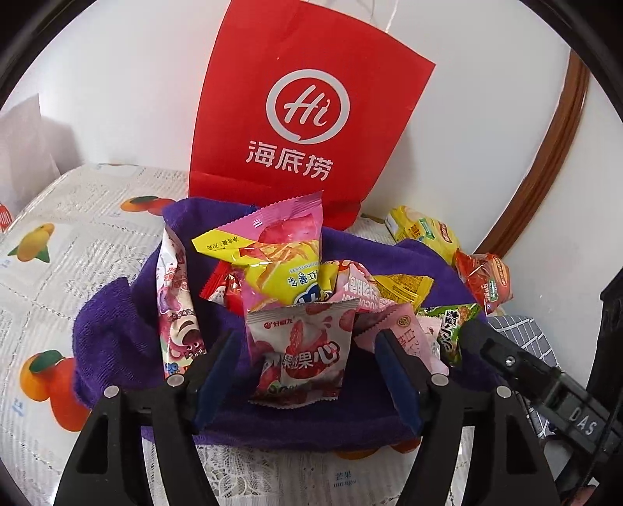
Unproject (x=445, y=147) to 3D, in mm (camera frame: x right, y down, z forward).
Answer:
(260, -232, 351)

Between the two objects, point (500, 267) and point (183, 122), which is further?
point (500, 267)

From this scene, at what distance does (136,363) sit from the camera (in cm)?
10.5

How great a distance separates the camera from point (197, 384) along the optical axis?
6.9 cm

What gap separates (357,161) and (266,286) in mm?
197

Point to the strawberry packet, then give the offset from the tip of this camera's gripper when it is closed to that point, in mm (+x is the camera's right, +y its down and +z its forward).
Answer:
(302, 356), offset (-3, 16, 4)

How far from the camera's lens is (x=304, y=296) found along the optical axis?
137 millimetres

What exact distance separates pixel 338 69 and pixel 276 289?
0.216 metres

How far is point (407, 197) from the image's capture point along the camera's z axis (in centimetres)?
42.7

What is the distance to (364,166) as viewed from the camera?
0.258m

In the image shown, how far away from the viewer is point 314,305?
0.138 m

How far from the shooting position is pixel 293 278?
134mm

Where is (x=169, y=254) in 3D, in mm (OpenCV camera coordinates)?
(-99, -12, 151)

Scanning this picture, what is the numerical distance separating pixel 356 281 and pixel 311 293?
4.4 cm

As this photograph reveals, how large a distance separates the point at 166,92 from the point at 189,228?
0.255 m

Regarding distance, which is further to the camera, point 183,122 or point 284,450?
point 183,122

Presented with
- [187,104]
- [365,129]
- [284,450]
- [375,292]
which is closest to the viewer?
[284,450]

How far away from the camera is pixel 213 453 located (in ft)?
0.340
